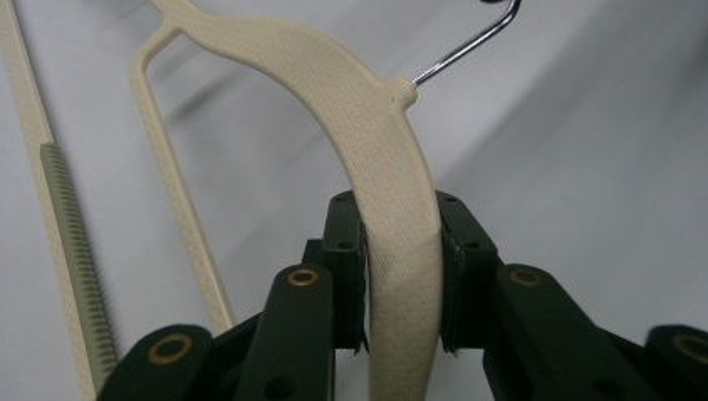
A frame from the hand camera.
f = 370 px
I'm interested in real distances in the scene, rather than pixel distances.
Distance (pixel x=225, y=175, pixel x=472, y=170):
0.094 metres
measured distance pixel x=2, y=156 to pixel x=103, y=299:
0.077 metres
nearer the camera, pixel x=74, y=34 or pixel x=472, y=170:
pixel x=472, y=170
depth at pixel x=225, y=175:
0.140 metres
